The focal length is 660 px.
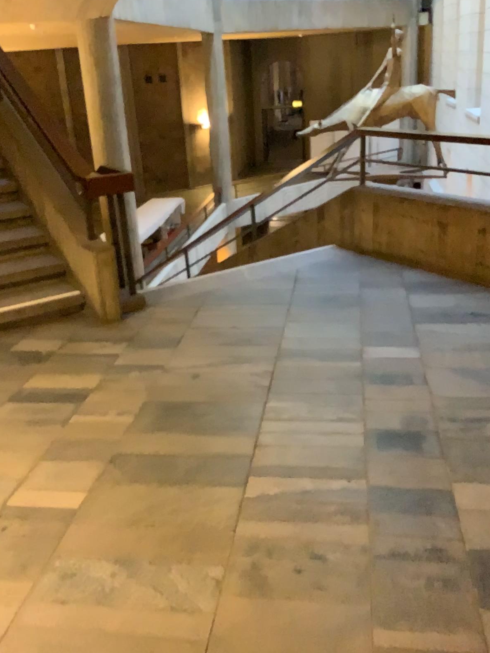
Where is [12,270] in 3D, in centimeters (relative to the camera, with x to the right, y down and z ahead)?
(-161, -39, 458)

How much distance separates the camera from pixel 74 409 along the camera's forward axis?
323cm

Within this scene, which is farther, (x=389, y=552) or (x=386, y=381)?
(x=386, y=381)

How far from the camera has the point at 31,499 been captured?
2.56 meters

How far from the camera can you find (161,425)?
3041 mm

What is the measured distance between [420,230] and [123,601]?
3.61 metres

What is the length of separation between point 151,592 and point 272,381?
1.46 metres

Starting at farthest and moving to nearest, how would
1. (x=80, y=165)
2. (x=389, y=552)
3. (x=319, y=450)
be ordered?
(x=80, y=165) > (x=319, y=450) > (x=389, y=552)

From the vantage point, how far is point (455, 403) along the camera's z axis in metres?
3.02

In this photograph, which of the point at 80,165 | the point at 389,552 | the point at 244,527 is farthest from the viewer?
the point at 80,165

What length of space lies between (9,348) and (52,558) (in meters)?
1.99

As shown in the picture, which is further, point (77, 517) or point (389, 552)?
point (77, 517)

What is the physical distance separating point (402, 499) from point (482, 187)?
2711 mm

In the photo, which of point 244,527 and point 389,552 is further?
point 244,527

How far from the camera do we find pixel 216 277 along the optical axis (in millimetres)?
4980

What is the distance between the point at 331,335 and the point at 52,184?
2268 mm

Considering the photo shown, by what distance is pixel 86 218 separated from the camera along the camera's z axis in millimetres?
4461

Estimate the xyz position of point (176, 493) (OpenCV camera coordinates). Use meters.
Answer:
(-0.26, 0.63, 2.55)

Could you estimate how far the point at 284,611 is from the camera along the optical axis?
198 centimetres

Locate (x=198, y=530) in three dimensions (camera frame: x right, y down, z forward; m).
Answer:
(-0.16, 0.71, 2.34)

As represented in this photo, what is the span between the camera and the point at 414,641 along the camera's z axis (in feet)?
6.07

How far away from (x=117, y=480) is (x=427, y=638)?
1.30m

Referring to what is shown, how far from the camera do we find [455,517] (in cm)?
231
